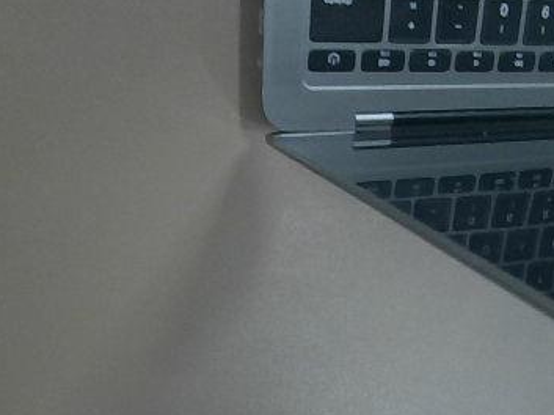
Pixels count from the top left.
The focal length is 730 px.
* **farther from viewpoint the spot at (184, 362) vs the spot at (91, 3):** The spot at (184, 362).
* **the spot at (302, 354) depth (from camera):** 271 mm.
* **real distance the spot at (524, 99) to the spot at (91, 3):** 158 mm.
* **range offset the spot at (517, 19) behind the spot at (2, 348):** 38 mm.
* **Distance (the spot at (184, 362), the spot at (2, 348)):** 60 mm.
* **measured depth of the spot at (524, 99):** 273 mm.
